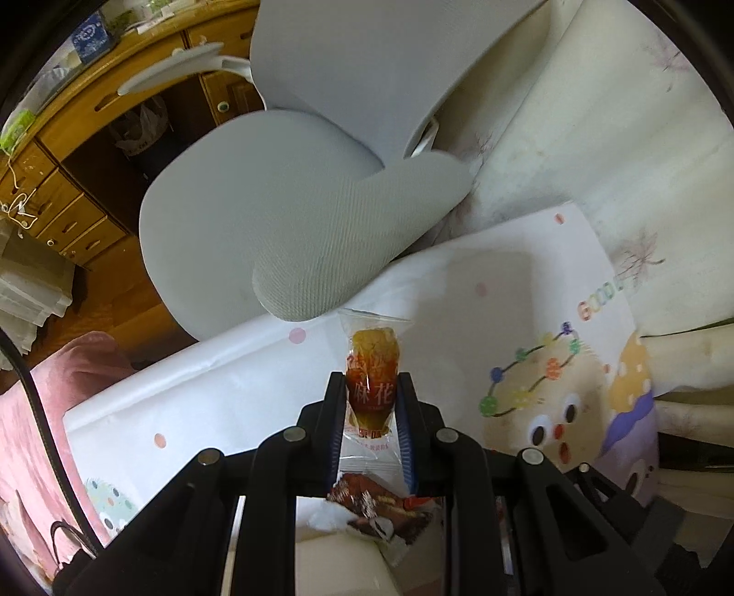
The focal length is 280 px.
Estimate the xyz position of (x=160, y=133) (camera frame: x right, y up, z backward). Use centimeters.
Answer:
(-82.1, 71.2, -73.1)

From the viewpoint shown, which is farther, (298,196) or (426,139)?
(298,196)

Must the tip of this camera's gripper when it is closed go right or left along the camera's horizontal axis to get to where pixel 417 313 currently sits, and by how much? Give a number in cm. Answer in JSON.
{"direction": "right", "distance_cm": 3.8}

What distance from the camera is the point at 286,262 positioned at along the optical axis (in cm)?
17.8

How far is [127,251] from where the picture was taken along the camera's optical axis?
2.823ft

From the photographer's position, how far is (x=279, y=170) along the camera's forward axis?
1.470 ft

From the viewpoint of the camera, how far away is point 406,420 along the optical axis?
0.085 meters

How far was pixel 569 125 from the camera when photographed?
175mm

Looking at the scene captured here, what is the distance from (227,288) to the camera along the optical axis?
40.0cm

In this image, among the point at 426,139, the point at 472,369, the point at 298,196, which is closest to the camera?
the point at 472,369

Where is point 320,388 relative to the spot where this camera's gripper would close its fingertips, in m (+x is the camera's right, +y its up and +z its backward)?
(-0.031, -0.018, -0.057)

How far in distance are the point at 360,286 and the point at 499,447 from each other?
167 mm

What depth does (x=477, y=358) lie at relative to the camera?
0.202m

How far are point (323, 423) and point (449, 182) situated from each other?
231 millimetres

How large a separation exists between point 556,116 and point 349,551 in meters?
0.402

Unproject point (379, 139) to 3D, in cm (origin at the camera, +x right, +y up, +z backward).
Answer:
(2.1, 26.2, -37.4)

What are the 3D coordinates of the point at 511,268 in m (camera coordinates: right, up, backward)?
(0.128, 0.037, -0.225)

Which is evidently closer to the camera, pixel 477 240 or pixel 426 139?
pixel 477 240

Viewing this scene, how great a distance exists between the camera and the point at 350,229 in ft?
0.631

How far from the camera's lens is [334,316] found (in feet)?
0.657

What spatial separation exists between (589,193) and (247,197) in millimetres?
515

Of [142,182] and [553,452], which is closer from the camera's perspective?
[553,452]

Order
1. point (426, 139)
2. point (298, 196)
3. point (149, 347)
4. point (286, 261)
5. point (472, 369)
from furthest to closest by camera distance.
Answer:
point (149, 347) → point (298, 196) → point (426, 139) → point (472, 369) → point (286, 261)

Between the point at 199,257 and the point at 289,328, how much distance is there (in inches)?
12.71

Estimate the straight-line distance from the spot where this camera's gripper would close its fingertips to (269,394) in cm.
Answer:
8.8

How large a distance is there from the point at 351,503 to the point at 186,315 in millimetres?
388

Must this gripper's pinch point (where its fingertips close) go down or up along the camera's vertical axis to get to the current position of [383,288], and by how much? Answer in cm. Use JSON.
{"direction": "up", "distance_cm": 5.1}
